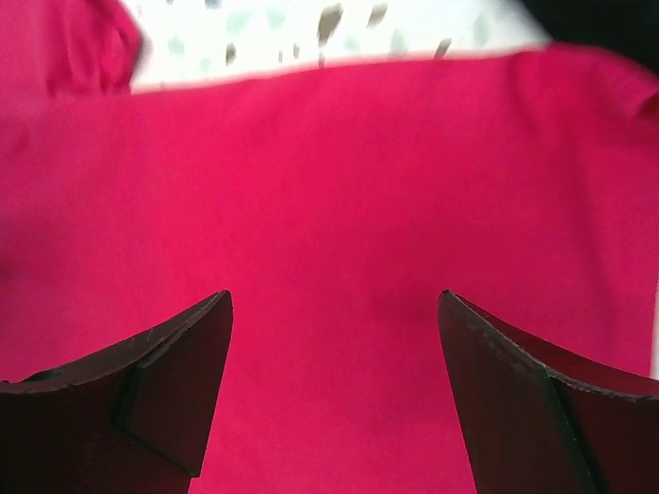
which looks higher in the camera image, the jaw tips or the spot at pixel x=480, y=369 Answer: the jaw tips
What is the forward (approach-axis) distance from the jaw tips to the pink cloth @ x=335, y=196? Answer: around 10.9 centimeters
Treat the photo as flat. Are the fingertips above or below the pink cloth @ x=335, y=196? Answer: below
